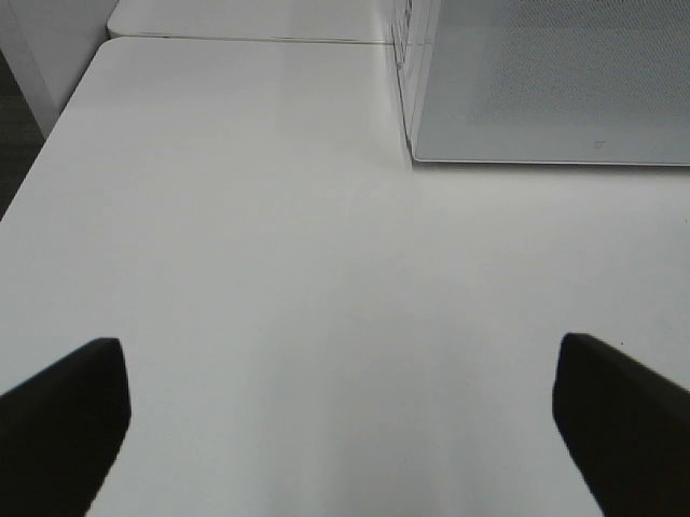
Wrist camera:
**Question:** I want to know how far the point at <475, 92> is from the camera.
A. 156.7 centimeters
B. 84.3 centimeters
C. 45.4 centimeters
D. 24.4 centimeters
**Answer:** C

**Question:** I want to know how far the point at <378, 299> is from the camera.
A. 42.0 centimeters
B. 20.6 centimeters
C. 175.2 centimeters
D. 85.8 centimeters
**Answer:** A

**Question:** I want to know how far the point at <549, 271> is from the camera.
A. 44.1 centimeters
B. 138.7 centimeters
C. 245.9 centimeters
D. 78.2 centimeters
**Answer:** A

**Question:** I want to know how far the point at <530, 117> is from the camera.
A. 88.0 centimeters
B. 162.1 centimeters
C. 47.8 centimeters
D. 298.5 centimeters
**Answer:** C

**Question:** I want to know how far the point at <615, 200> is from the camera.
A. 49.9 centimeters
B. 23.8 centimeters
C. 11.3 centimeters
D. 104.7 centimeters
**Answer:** A

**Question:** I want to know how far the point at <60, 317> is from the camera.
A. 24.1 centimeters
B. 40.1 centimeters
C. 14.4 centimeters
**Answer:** B

